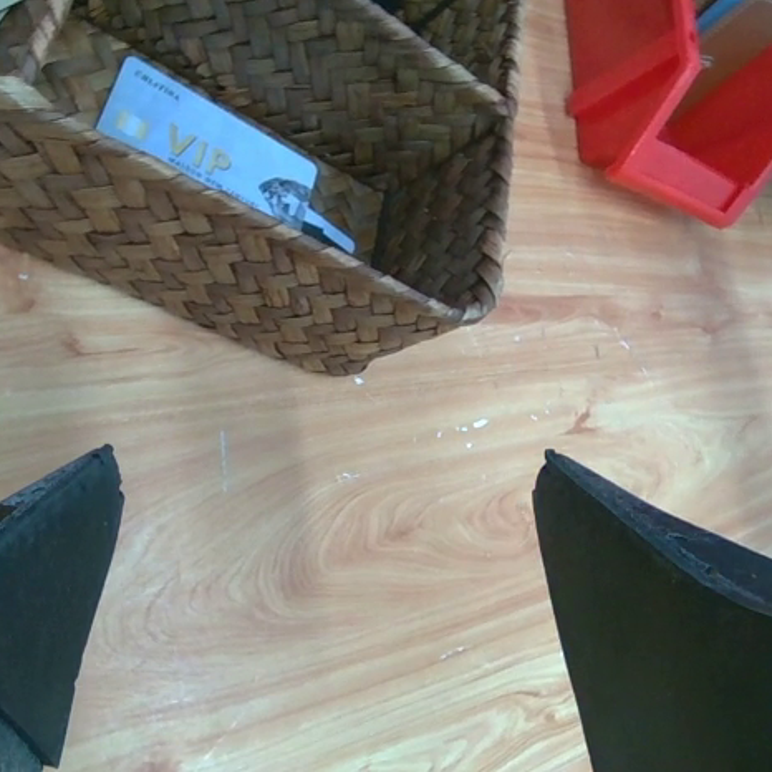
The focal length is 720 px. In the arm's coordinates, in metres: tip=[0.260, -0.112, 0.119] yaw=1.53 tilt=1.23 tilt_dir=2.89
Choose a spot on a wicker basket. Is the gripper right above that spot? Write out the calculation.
Wicker basket: pixel (386, 100)
Going straight down, the gripper lands at: (152, 510)
Gap right in the picture ≈ 0.060 m
Gap up in the picture ≈ 0.153 m
Picture right, in the arm's axes = (cos(yaw), sin(yaw)) = (cos(1.53), sin(1.53)) = (0.041, 0.999)
Picture up, in the arm's axes = (-sin(yaw), cos(yaw)) = (-0.999, 0.041)
Move = gap right × picture right + gap up × picture up = 0.060 × (0.041, 0.999) + 0.153 × (-0.999, 0.041) = (-0.150, 0.066) m
Target = tip + move = (0.260, -0.112) + (-0.150, 0.066) = (0.110, -0.046) m
Length of the move = √((-0.150)² + 0.066²) = 0.164 m
Lined up (within 0.02 m)? 0.164 ≥ 0.02, so no
